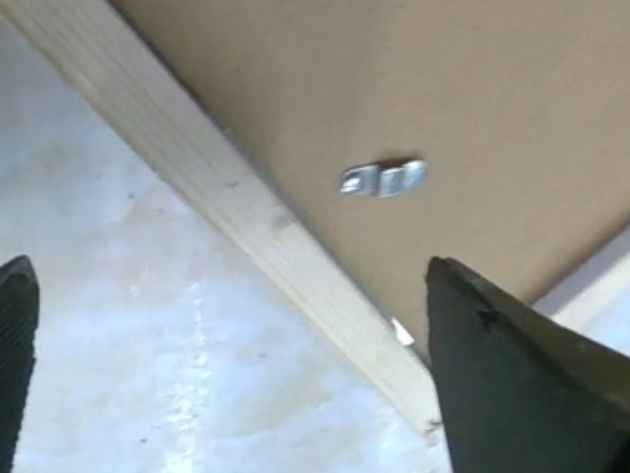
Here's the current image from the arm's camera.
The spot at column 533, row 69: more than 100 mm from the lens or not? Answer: yep
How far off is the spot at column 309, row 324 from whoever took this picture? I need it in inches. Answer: ~8.1 in
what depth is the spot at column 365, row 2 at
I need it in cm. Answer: ~16.8 cm
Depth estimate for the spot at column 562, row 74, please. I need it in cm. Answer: ~20.3 cm
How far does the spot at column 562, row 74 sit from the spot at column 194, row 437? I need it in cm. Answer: ~14.4 cm
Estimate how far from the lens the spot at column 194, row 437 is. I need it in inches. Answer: ~9.1 in
